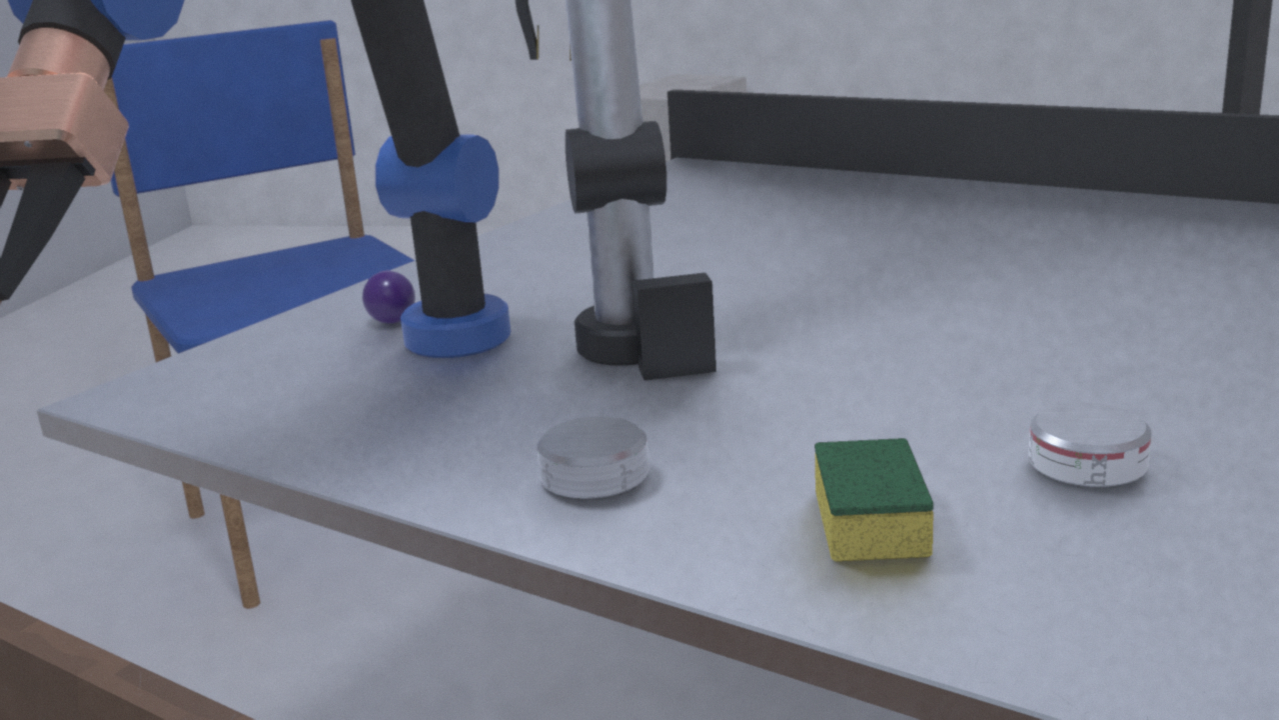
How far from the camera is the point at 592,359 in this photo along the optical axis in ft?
3.965

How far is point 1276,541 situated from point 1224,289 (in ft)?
1.744

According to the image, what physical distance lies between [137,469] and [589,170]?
5.763 ft

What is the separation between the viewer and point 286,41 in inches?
86.09

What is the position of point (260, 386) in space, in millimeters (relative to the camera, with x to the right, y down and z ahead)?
(-364, 25, 1212)

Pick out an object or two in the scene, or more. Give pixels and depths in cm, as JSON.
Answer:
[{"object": "box", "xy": [674, 326], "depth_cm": 114.7}, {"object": "sponge", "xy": [873, 500], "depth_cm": 83.2}]

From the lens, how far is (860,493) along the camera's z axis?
0.842 m

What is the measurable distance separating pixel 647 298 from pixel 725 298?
250 mm

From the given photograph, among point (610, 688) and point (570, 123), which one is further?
point (570, 123)

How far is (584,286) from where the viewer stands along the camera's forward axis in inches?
56.71

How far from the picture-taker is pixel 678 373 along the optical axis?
1.164 m

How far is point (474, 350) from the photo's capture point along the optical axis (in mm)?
1249

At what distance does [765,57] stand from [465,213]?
2.716m

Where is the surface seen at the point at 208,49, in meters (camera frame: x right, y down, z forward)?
(-0.726, -0.523, 2.124)

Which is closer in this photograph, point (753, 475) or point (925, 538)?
point (925, 538)

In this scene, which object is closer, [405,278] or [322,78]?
[405,278]

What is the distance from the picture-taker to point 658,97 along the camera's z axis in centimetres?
335.3

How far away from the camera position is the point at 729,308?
1336mm
